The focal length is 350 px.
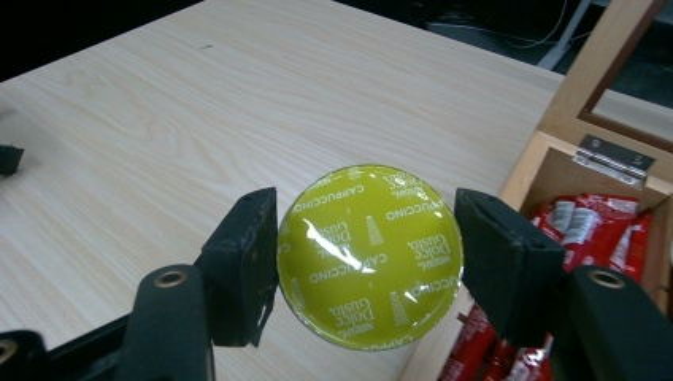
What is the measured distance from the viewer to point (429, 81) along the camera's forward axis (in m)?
0.400

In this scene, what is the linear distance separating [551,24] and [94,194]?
2125 mm

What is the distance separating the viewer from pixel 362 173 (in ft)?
0.291

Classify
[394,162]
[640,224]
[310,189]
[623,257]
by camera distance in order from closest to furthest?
[310,189] → [623,257] → [640,224] → [394,162]

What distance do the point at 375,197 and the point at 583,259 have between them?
13.2cm

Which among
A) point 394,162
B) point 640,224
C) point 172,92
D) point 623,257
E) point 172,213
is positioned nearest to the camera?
point 623,257

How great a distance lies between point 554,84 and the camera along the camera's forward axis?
40.6cm

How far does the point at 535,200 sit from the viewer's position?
0.797ft

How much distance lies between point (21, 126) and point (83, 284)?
209 mm

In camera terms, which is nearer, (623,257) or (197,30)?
(623,257)

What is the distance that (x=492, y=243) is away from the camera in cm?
7.8

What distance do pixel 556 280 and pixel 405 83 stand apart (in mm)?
359

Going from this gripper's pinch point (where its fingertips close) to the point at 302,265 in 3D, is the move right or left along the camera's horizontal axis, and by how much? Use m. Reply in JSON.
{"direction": "left", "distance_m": 0.017}

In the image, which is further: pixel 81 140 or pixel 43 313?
pixel 81 140

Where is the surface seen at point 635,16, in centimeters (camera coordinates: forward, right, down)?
(19.2, 16.7, -9.7)

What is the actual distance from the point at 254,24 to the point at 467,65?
0.292 m

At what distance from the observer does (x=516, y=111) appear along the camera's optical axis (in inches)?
14.55

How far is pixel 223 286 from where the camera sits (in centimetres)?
6.8

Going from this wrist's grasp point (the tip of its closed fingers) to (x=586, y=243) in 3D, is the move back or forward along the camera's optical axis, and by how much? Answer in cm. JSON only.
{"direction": "forward", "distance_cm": 5.2}

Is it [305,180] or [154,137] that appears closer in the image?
[305,180]

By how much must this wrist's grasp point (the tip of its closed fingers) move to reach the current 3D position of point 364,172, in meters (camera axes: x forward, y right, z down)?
(-0.024, -0.002, -0.011)

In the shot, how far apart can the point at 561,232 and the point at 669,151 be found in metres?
0.090

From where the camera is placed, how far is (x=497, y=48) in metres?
1.763

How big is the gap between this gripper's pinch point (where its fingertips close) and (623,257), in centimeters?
15.3

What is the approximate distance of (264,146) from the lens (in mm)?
319

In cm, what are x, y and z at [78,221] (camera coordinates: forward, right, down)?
(25.9, -19.5, 2.4)

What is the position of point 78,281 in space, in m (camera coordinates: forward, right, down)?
(0.228, -0.172, 0.061)
